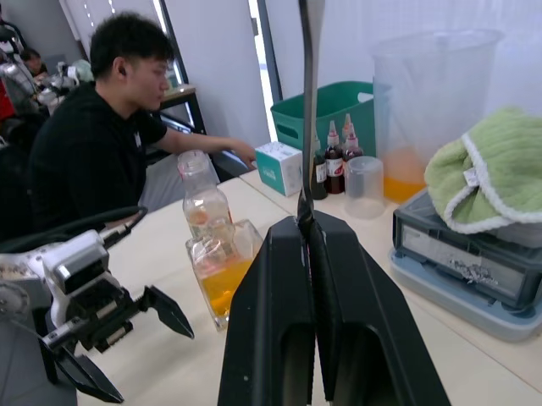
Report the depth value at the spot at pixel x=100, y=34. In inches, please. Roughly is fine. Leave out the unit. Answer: 36
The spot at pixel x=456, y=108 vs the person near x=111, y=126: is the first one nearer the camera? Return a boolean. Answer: True
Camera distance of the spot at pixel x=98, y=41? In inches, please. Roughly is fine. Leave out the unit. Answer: 36
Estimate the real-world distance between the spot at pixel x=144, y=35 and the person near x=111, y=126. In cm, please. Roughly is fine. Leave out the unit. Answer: 28
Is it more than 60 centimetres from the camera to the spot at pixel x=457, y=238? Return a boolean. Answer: False
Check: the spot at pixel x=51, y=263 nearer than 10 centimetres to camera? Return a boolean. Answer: False
